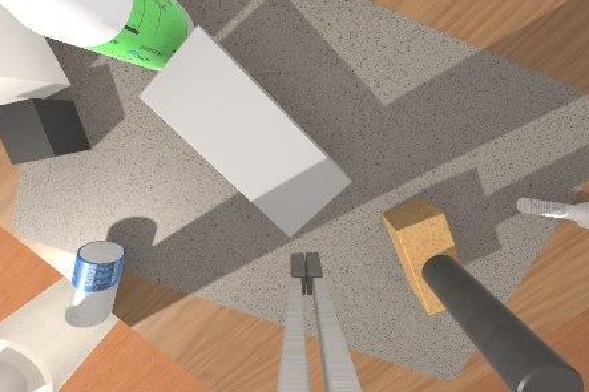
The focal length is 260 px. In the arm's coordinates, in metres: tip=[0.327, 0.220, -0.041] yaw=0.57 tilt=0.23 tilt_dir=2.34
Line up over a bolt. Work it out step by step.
Bolt: pixel (581, 213)
Going straight down, the gripper lands at: (301, 219)
Offset right in the image ~ 0.213 m
Offset up in the image ~ -0.005 m (measured in the arm's xy plane; from this camera angle, the point appears above the landing spot)
Image right, in the arm's axes = (cos(yaw), sin(yaw)) = (cos(0.57), sin(0.57)) = (0.842, 0.540)
Image up, in the arm's axes = (-sin(yaw), cos(yaw)) = (-0.540, 0.842)
Move = offset right * image right + offset up * image up = 0.213 * (0.842, 0.540) + (-0.005) * (-0.540, 0.842) = (0.182, 0.111) m
Target = tip + move = (0.327, 0.220) + (0.182, 0.111) = (0.509, 0.331) m
Length of the move = sqrt(0.182**2 + 0.111**2) = 0.213 m
Lined up before moving (within 0.02 m)? 0.213 >= 0.02, so no
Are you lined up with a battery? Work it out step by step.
Battery: pixel (95, 283)
Going straight down, the gripper lands at: (301, 219)
Offset right in the image ~ -0.158 m
Offset up in the image ~ -0.060 m
Image right, in the arm's axes = (cos(yaw), sin(yaw)) = (cos(0.57), sin(0.57)) = (0.842, 0.540)
Image up, in the arm's axes = (-sin(yaw), cos(yaw)) = (-0.540, 0.842)
Move = offset right * image right + offset up * image up = -0.158 * (0.842, 0.540) + (-0.060) * (-0.540, 0.842) = (-0.101, -0.136) m
Target = tip + move = (0.327, 0.220) + (-0.101, -0.136) = (0.226, 0.084) m
Length of the move = sqrt((-0.101)**2 + (-0.136)**2) = 0.169 m
Lined up (within 0.02 m)? 0.169 >= 0.02, so no
